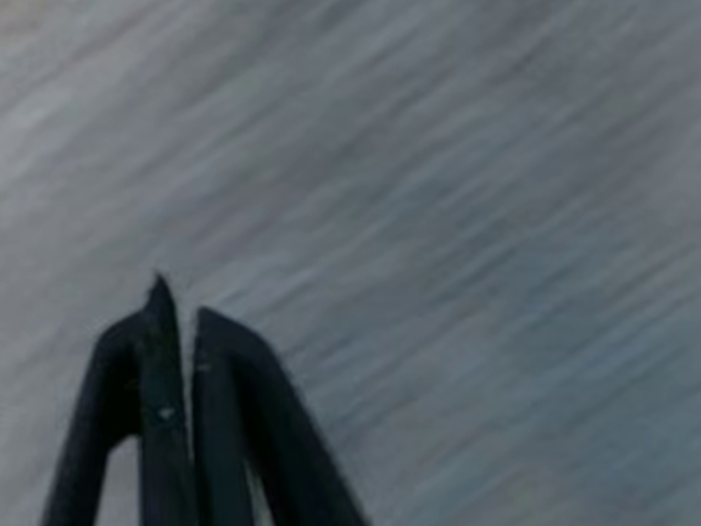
Prompt: What's the z-distance of pixel (381, 42) from the camera? In mm, please.
Response: 184 mm

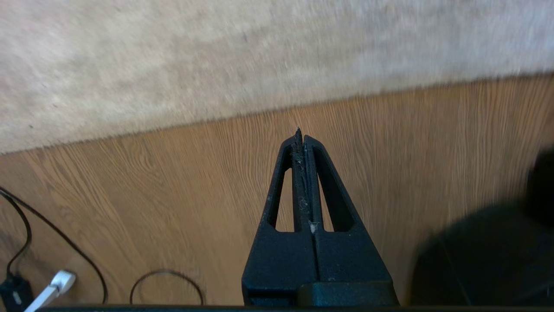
Prompt: What's the z-distance of pixel (233, 114) from the camera? In mm, please.
Response: 454 mm

